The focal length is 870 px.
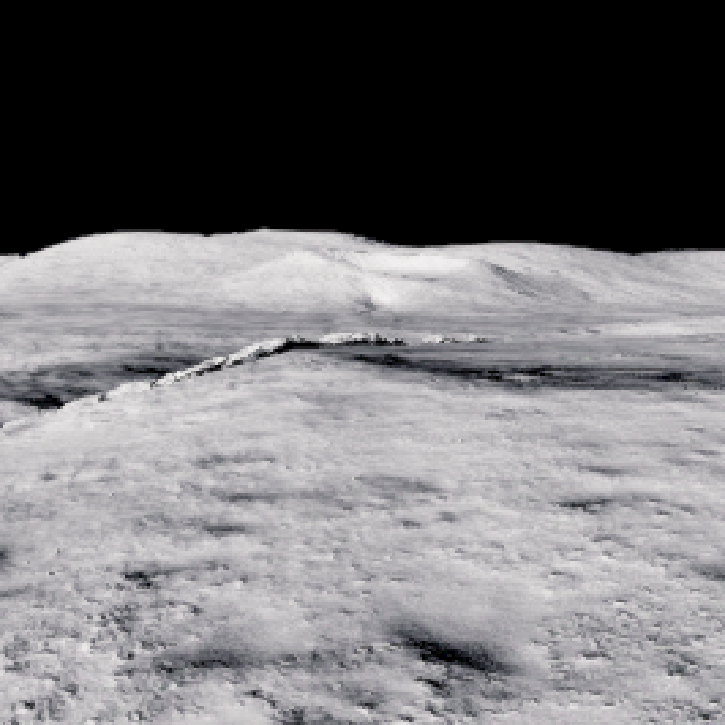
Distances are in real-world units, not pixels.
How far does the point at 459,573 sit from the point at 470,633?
1.15 m

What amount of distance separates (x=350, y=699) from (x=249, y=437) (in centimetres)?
797

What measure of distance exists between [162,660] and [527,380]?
10309 millimetres

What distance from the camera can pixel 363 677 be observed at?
19.9 feet

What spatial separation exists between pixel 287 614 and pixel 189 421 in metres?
9.23

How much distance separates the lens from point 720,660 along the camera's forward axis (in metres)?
5.59

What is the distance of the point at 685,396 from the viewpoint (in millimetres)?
12808

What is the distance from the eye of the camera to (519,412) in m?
12.8

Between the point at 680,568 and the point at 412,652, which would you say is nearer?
the point at 412,652

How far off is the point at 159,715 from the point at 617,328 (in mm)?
30155

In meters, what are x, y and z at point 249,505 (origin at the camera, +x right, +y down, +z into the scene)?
(-1.16, 1.59, 10.36)

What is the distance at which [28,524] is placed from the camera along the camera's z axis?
1131cm

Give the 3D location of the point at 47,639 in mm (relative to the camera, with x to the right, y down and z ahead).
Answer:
(-2353, 2131, 7604)

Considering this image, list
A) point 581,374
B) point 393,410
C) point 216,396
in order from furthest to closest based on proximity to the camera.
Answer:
1. point 216,396
2. point 581,374
3. point 393,410

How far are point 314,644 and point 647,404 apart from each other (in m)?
7.57

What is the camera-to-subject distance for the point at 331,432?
13.1 metres

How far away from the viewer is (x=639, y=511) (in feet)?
27.4

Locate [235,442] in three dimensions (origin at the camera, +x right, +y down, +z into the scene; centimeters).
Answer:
(-171, 115, 1342)

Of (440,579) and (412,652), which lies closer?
(412,652)

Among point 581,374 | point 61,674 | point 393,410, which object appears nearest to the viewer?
point 61,674

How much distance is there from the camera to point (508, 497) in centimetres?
932

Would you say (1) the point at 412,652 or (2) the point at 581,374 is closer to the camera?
(1) the point at 412,652

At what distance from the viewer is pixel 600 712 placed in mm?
5228
